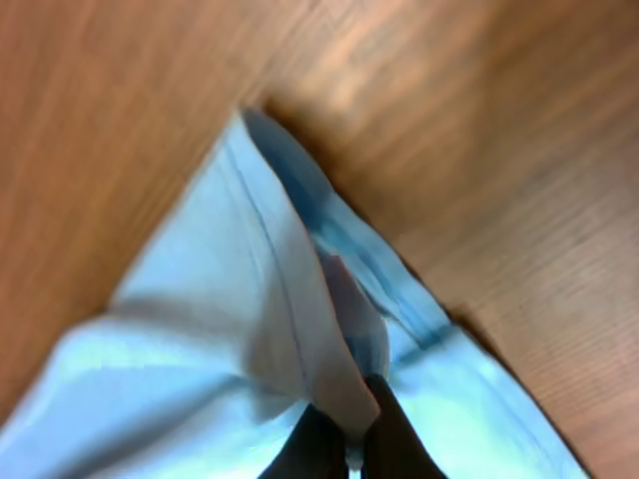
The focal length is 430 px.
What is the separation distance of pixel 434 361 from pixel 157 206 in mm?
117

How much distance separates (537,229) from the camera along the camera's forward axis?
0.132 metres

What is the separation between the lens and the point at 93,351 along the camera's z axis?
0.654 feet

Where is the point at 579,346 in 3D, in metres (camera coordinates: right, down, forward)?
(0.093, 0.038, 0.147)

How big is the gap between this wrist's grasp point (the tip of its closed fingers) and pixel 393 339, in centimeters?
6.8

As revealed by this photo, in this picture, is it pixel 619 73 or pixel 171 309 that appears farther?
pixel 171 309

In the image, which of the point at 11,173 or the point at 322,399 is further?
the point at 11,173

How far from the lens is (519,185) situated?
0.127m

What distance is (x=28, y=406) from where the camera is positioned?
230 mm

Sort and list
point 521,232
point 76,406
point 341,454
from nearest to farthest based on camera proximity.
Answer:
point 341,454, point 521,232, point 76,406

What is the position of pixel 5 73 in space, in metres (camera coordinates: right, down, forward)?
(-0.106, -0.056, 0.154)

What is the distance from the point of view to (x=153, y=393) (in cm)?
20.0

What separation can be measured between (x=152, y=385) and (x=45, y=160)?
0.103m

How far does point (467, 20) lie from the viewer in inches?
4.38

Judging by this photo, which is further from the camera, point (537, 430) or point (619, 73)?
point (537, 430)

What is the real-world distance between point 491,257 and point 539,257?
15 mm

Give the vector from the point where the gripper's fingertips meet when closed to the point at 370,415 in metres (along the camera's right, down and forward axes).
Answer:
(0.001, -0.005, -0.024)

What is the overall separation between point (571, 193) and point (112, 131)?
5.98 inches

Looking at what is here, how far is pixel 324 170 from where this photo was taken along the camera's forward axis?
5.55 inches

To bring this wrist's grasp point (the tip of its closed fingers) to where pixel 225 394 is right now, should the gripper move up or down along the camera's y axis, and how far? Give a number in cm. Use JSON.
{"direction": "down", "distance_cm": 3.1}

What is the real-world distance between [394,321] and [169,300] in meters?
0.089

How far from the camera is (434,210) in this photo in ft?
0.452

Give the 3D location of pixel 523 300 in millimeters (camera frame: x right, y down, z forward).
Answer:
(71, 21, 144)

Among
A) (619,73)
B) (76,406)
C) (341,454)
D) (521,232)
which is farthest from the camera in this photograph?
(76,406)

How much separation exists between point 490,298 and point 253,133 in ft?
0.320

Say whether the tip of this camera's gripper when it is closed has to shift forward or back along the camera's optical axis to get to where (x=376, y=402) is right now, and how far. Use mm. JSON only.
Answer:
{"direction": "back", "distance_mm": 19}

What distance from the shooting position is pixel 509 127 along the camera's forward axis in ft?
0.395
